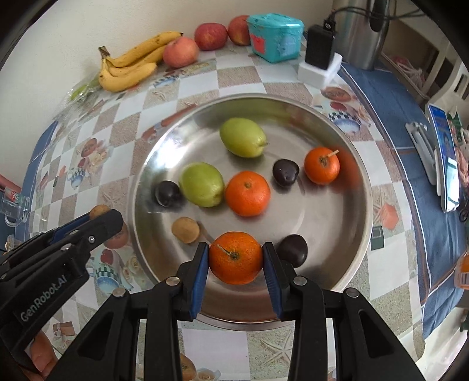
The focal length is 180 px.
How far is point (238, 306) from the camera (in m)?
0.135
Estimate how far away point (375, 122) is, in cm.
18.4
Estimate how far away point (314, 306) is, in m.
0.057
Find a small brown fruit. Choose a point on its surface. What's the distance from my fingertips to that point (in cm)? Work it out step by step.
Where the fingertips would meet: pixel (235, 250), depth ≈ 12.9 cm
Small brown fruit: pixel (185, 230), depth ≈ 15.8 cm
Forward = object depth - fingertip depth = 15.8 - 12.9 = 2.9 cm
Right of the fingertips ≈ -4.5 cm
Down from the fingertips ≈ -1.0 cm
Straight-line distance = √(forward² + right² + down²) = √(2.9² + (-4.5)² + (-1.0)²) = 5.4 cm
